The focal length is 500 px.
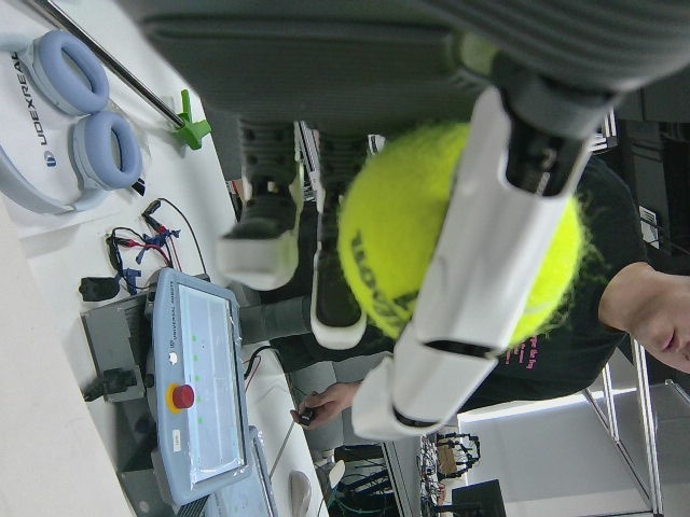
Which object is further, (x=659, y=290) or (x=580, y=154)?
(x=659, y=290)

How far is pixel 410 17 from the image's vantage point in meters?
0.07

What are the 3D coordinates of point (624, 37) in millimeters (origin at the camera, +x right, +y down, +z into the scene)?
(32, -25, 56)

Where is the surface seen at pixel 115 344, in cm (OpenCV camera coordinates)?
(-27.4, 10.2, 59.0)

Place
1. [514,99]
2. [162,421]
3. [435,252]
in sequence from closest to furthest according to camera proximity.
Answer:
[514,99] < [435,252] < [162,421]

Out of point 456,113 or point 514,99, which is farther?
point 456,113

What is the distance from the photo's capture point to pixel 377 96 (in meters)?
0.09

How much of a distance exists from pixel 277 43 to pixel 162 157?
82.0 centimetres

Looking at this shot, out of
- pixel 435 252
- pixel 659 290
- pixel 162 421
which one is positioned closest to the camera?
pixel 435 252

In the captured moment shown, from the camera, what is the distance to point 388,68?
0.264 feet

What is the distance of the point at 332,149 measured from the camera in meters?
0.14

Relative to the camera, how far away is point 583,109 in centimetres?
6.5

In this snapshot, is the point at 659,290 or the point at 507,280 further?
the point at 659,290

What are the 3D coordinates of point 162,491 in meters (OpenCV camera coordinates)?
(-0.215, 0.273, 0.579)

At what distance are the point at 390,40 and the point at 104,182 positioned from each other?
1.951 feet

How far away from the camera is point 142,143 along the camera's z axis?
77.9cm

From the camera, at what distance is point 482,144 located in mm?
74

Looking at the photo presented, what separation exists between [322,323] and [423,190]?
0.293 ft

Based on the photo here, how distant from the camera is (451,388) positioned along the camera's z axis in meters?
0.10

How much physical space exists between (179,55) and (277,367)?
3.595 feet

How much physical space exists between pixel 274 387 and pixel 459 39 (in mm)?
1100

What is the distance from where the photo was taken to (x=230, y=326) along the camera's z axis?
2.570 feet

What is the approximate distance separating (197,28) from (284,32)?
0.01 m
